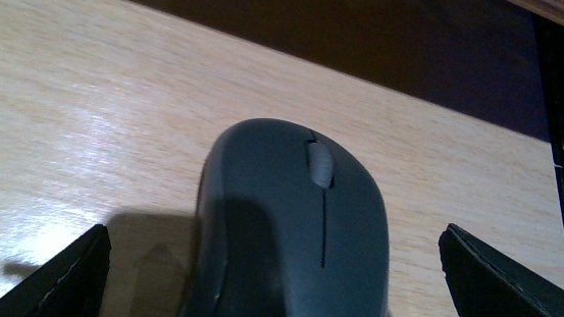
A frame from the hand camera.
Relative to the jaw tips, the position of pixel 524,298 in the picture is lower.
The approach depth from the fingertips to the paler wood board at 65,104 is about 4 cm.
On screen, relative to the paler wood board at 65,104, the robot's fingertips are lower.
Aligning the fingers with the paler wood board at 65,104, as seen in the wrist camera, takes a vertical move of 2 cm up.
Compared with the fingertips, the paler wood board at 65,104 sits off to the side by 6 cm left.
